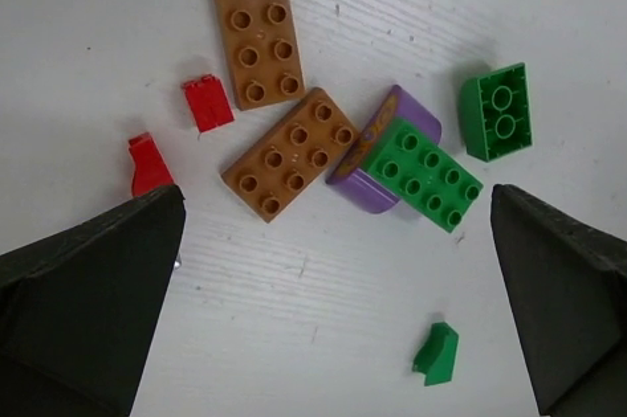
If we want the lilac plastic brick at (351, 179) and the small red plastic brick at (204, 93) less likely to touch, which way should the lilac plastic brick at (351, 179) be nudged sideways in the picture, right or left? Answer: right
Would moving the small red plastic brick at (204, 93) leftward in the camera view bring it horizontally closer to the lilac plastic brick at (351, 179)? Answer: no
